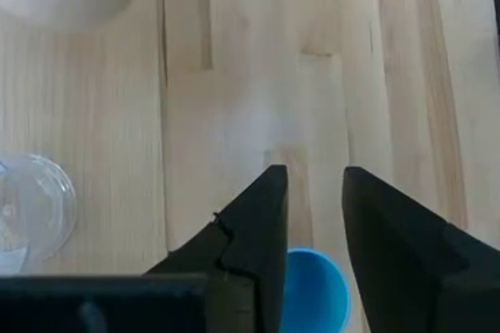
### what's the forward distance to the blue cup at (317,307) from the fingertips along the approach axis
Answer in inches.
About 7.1 in

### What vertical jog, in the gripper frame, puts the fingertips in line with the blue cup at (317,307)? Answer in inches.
Down 8.4 in

